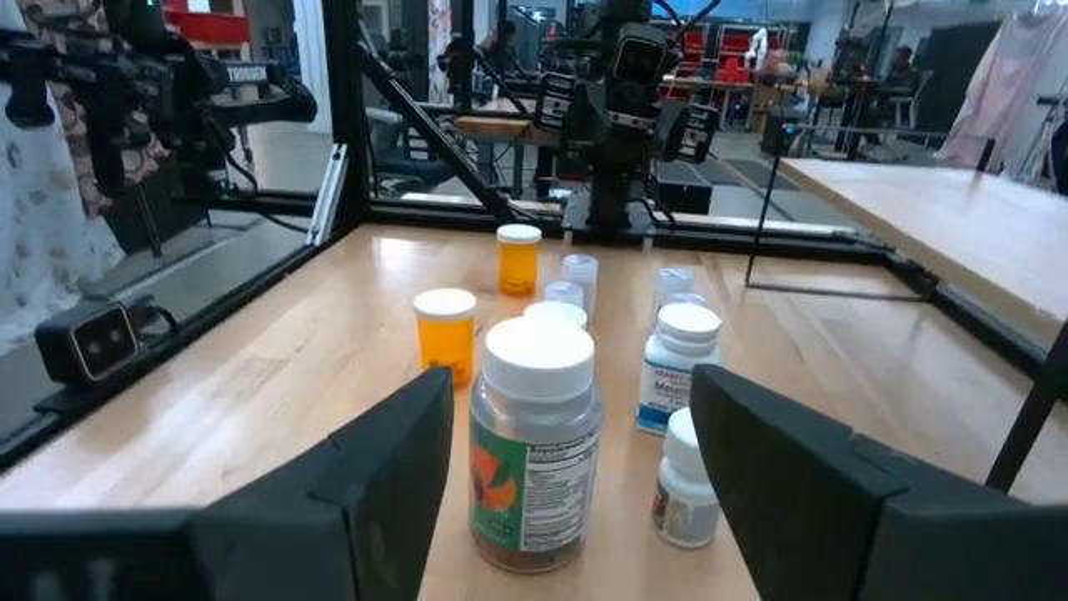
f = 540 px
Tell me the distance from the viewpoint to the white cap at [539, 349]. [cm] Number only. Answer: 23.8
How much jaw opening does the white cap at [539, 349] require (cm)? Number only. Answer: 4.8
